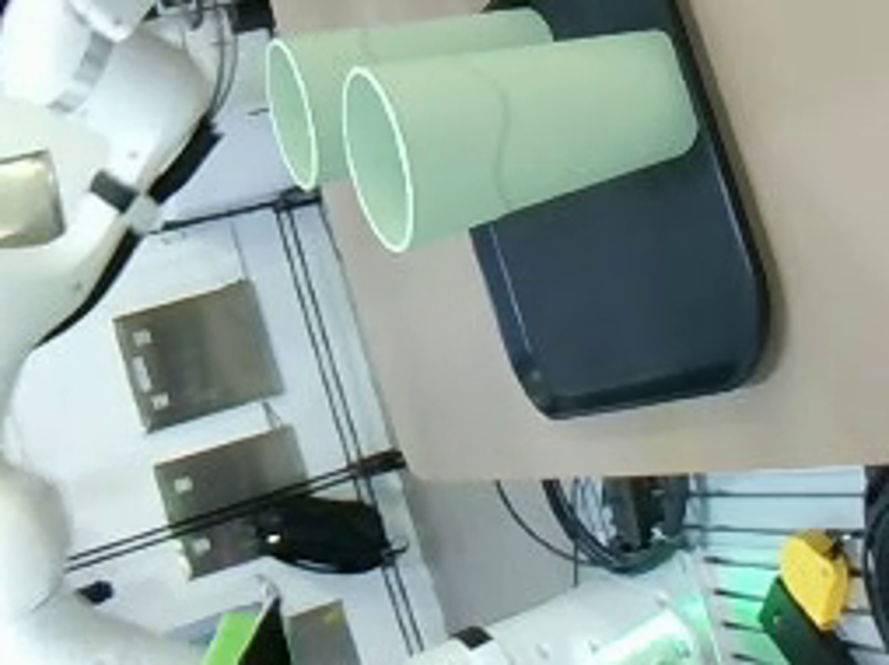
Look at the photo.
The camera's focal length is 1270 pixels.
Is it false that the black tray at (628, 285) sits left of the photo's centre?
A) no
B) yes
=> B)
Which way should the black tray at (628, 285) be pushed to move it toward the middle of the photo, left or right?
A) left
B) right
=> A)
